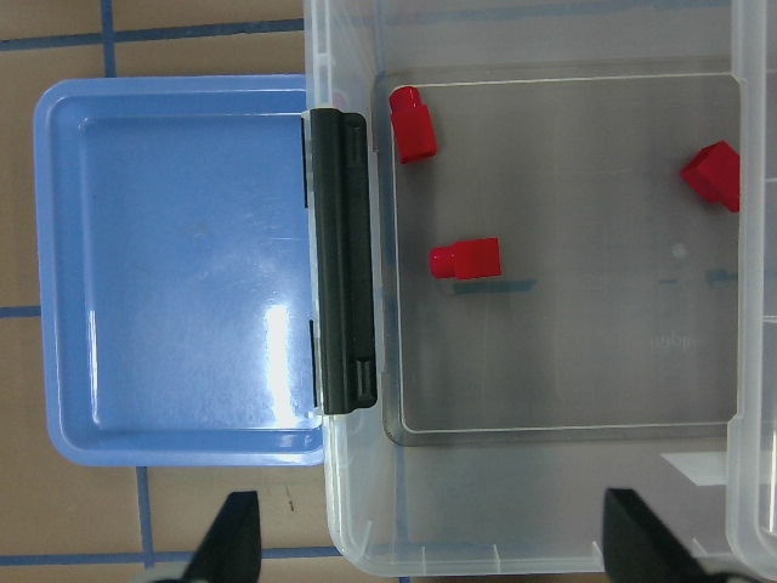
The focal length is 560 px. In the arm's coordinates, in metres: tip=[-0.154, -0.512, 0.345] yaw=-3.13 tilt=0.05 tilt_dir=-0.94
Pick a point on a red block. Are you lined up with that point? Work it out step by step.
Red block: pixel (465, 260)
Going straight down, the gripper lands at: (417, 333)
Gap right in the picture: about 0.040 m
Gap up in the picture: about 0.066 m
Picture right, in the arm's axes = (cos(yaw), sin(yaw)) = (cos(-3.13), sin(-3.13)) = (-1.000, -0.012)
Picture up, in the arm's axes = (-sin(yaw), cos(yaw)) = (0.012, -1.000)
Move = gap right * picture right + gap up * picture up = 0.040 * (-1.000, -0.012) + 0.066 * (0.012, -1.000) = (-0.039, -0.066) m
New position = tip + move = (-0.154, -0.512) + (-0.039, -0.066) = (-0.193, -0.578) m
Length of the move = sqrt((-0.039)^2 + (-0.066)^2) = 0.077 m
Lined up (within 0.02 m)? 0.077 >= 0.02, so no
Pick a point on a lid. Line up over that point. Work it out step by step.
Lid: pixel (174, 213)
Going straight down, the gripper lands at: (417, 333)
Gap right in the picture: about -0.219 m
Gap up in the picture: about 0.111 m
Picture right, in the arm's axes = (cos(yaw), sin(yaw)) = (cos(-3.13), sin(-3.13)) = (-1.000, -0.012)
Picture up, in the arm's axes = (-sin(yaw), cos(yaw)) = (0.012, -1.000)
Move = gap right * picture right + gap up * picture up = -0.219 * (-1.000, -0.012) + 0.111 * (0.012, -1.000) = (0.220, -0.108) m
New position = tip + move = (-0.154, -0.512) + (0.220, -0.108) = (0.066, -0.620) m
Length of the move = sqrt(0.220^2 + (-0.108)^2) = 0.245 m
Lined up to begin with (within 0.02 m)? 0.245 >= 0.02, so no
